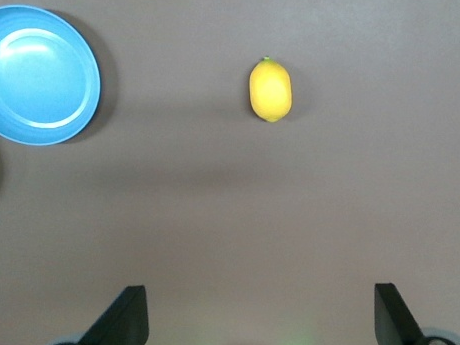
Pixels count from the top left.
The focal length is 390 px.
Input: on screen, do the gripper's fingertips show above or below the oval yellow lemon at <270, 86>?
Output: below
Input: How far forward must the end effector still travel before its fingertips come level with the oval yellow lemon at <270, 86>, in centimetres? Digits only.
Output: 37.7
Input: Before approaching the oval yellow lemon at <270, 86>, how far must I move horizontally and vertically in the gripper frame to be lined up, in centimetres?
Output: 0.9 to the left / 10.1 up
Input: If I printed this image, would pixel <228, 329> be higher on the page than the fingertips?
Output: no
